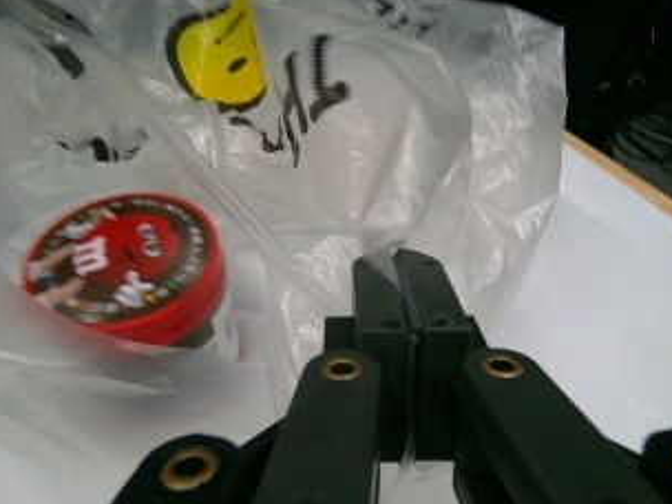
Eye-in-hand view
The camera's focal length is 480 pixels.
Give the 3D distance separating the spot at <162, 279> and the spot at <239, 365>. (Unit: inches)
2.7 inches

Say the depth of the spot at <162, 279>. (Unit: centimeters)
15.9 centimeters

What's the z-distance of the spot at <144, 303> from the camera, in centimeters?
15.4 centimeters

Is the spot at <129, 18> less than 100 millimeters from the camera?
No

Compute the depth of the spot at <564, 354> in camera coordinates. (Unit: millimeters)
234 millimeters

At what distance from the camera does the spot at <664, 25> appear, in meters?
1.488 meters

